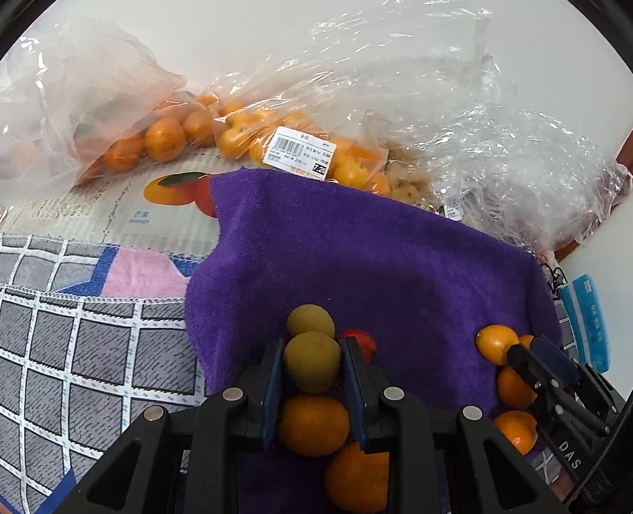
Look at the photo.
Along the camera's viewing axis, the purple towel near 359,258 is 18.6 centimetres out.
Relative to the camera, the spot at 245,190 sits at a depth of 15.3 centimetres.
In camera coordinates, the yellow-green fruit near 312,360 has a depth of 10.1 centimetres.
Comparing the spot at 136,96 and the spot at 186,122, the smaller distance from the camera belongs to the spot at 136,96.
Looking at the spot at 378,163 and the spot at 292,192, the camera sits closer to the spot at 292,192.
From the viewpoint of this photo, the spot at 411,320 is 17.2 centimetres away.
